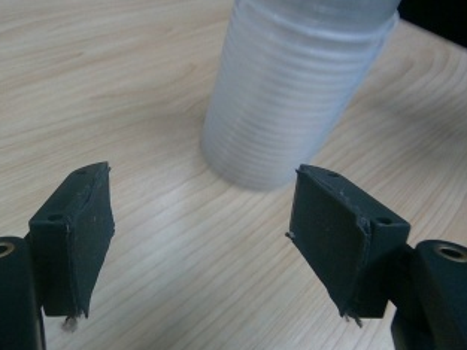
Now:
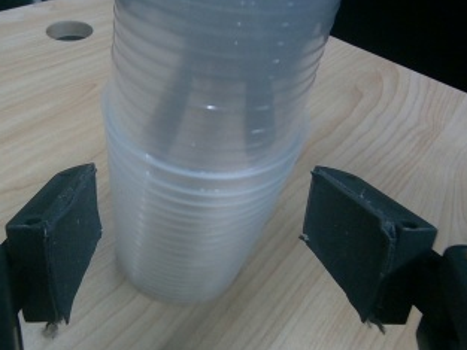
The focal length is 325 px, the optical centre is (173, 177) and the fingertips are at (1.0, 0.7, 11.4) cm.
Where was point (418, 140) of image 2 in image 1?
[465, 104]
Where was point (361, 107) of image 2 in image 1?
[413, 73]
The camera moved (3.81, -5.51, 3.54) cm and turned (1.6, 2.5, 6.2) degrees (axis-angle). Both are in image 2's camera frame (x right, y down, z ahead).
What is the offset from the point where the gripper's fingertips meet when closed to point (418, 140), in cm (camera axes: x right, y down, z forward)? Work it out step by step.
In image 1: (465, 104)
Lens distortion: small
Corrected for the turn = (465, 104) rotated by (-1.6, -2.5, -6.2) degrees = (430, 87)
Parallax in y = 87 − 140 = -53 px
Pixels from centre = 87 − 177 = -90 px
Depth = (focal length × move down − pixels from centre × move ahead) / parallax = (325 × (-5.51) − (-90) × 3.54) / (-53) = (-1790.75 − (-318.6)) / (-53) = -1472.15 / (-53) = 27.8 cm
Right of the camera ≈ 21.2 cm
Down from the camera ≈ -3.2 cm
Offset = (right, down, depth) − fingertips = (21.2, -3.2, 27.8) − (1.0, 0.7, 11.4) = (20.2, -3.9, 16.4) cm
Between the fingers? no
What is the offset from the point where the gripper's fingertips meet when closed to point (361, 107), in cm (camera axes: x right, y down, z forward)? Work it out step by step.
In image 1: (413, 73)
Lens distortion: small
Corrected for the turn = (413, 73) rotated by (-1.6, -2.5, -6.2) degrees = (378, 62)
Parallax in y = 62 − 107 = -45 px
Pixels from centre = 62 − 177 = -115 px
Depth = (focal length × move down − pixels from centre × move ahead) / parallax = (325 × (-5.51) − (-115) × 3.54) / (-45) = (-1790.75 − (-407.1)) / (-45) = -1383.65 / (-45) = 30.7 cm
Right of the camera ≈ 18.0 cm
Down from the camera ≈ -6.7 cm
Offset = (right, down, depth) − fingertips = (18.0, -6.7, 30.7) − (1.0, 0.7, 11.4) = (17.0, -7.4, 19.3) cm
Between the fingers? no
